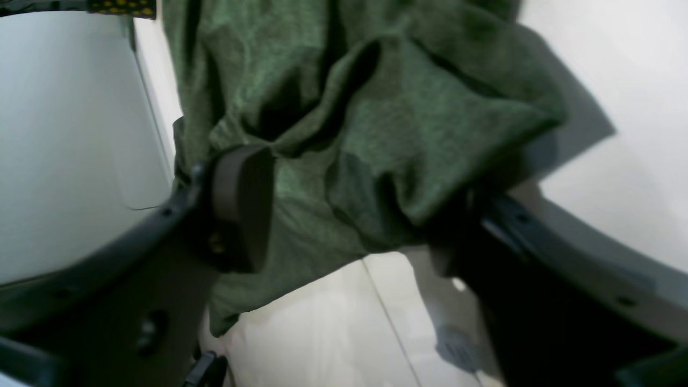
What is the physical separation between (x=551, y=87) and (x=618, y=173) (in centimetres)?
2.7

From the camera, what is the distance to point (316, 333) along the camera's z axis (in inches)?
8.56

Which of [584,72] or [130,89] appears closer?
[584,72]

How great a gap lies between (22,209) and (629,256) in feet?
2.849

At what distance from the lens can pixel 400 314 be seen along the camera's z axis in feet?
0.470

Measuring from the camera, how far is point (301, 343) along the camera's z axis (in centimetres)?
24.2

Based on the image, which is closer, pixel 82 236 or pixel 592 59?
pixel 592 59

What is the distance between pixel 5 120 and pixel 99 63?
23.4 cm

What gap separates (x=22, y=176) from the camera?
0.585m

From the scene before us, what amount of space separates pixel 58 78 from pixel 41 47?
0.256ft

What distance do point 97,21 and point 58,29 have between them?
0.089 meters

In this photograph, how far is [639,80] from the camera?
0.066m

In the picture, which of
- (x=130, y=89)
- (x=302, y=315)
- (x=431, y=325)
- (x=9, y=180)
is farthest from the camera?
(x=130, y=89)

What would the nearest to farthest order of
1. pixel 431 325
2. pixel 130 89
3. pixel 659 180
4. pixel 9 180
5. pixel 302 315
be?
pixel 659 180 → pixel 431 325 → pixel 302 315 → pixel 9 180 → pixel 130 89

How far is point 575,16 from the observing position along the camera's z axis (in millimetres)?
73

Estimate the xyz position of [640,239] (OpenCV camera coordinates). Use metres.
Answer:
(0.072, 0.011, 0.071)

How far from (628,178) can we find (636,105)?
0.017 meters

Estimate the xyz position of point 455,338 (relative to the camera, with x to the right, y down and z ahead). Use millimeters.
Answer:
(45, 59, 120)

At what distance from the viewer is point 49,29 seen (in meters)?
0.669

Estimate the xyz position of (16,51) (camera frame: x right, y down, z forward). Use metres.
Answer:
(-0.714, -0.310, 0.624)

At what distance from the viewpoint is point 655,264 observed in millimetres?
70

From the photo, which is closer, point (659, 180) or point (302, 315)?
point (659, 180)

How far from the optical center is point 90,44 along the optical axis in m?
0.716
